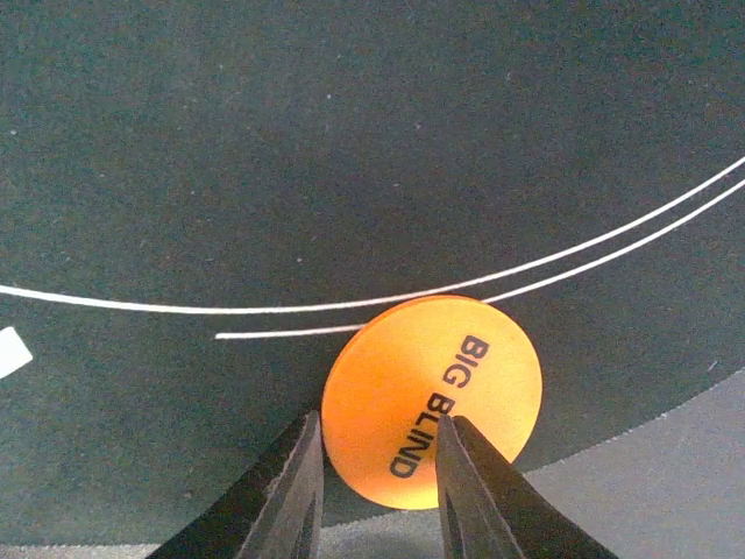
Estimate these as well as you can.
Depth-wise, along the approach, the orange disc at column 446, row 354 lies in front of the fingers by 0.5 centimetres.
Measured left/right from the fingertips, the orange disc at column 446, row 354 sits 1.3 centimetres right.
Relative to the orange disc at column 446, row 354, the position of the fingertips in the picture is lower.
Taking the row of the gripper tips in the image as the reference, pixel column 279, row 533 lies below it.
